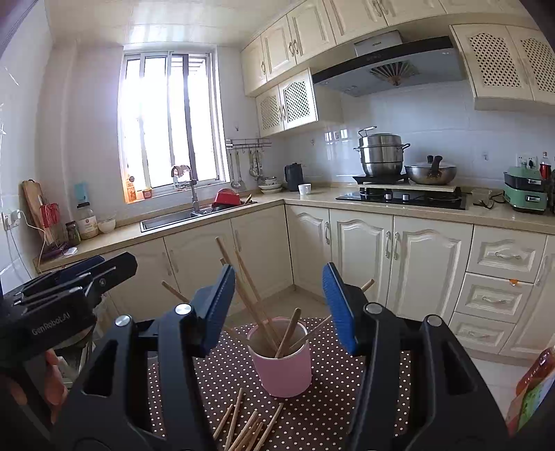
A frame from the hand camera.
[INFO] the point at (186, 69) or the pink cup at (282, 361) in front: pink cup at (282, 361)
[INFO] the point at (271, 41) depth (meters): 1.466
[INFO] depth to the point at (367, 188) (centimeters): 127.6
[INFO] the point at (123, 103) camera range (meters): 1.340
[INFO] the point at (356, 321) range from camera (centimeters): 7.6
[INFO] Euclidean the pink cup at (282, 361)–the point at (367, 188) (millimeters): 1234
